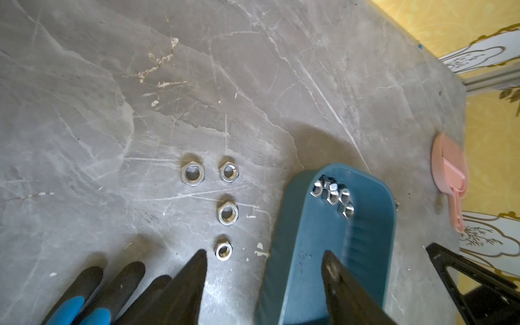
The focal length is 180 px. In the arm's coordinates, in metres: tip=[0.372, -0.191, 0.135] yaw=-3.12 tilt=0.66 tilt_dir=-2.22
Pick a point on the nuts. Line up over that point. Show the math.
Nuts: at (220, 214)
Where the gripper would land: (212, 207)
Gap right in the picture ≈ 0.006 m
Gap up in the picture ≈ -0.006 m
Picture right, in the arm's axes = (cos(yaw), sin(yaw)) = (cos(-3.12), sin(-3.12)) = (-1.000, -0.022)
Picture up, in the arm's axes = (-sin(yaw), cos(yaw)) = (0.022, -1.000)
Move = gap right · picture right + gap up · picture up = 0.006 · (-1.000, -0.022) + (-0.006) · (0.022, -1.000) = (-0.006, 0.006) m
Target = tip + move = (0.372, -0.191) + (-0.006, 0.006) = (0.366, -0.185) m
Distance to move = √((-0.006)² + 0.006²) = 0.008 m
Already lined up (within 0.02 m)? 0.008 < 0.02, so yes
